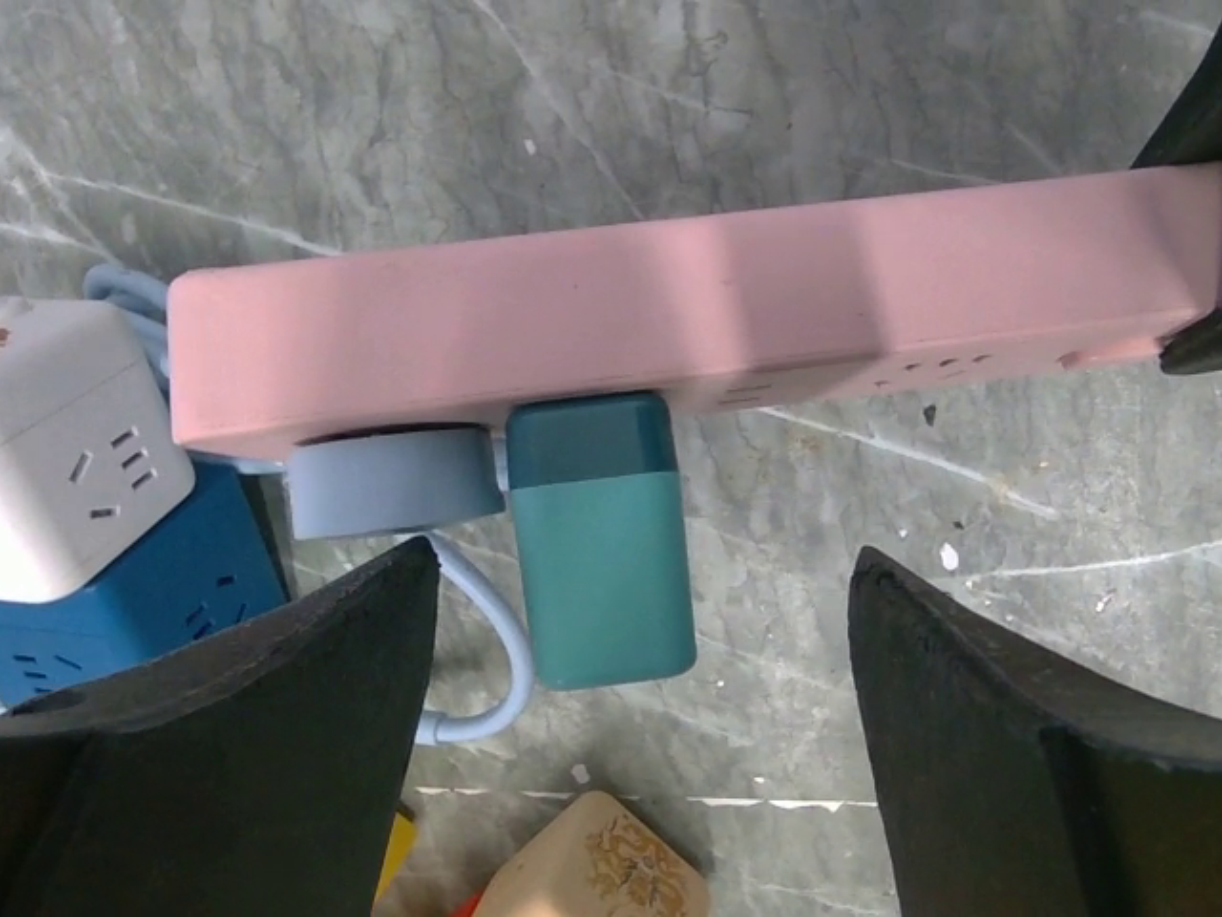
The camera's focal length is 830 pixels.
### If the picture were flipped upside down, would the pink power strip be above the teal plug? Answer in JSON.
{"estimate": "no"}

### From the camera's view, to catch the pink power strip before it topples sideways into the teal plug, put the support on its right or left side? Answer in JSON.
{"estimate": "left"}

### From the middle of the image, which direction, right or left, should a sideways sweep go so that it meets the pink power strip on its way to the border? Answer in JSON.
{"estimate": "right"}

